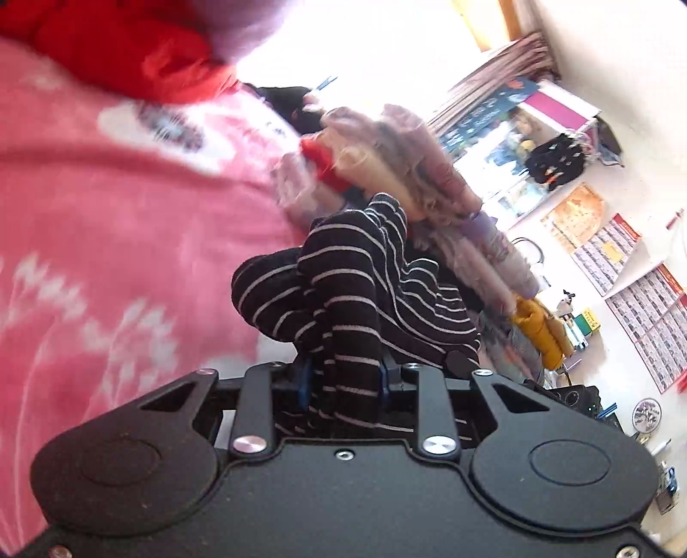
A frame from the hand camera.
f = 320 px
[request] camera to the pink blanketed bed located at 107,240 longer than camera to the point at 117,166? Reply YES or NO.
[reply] NO
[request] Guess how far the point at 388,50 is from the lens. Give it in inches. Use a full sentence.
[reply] Relative to the camera, the point at 388,50 sits at a depth of 95.5 inches.
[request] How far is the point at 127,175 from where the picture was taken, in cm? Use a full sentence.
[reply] Looking through the camera, the point at 127,175 is about 21.4 centimetres away.
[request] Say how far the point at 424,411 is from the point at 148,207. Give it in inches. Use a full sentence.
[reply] The direct distance between the point at 424,411 and the point at 148,207 works out to 9.7 inches.
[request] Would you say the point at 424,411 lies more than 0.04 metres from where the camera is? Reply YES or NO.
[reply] YES
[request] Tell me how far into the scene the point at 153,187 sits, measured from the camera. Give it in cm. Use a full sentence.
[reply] The distance between the lens and the point at 153,187 is 23.6 centimetres.
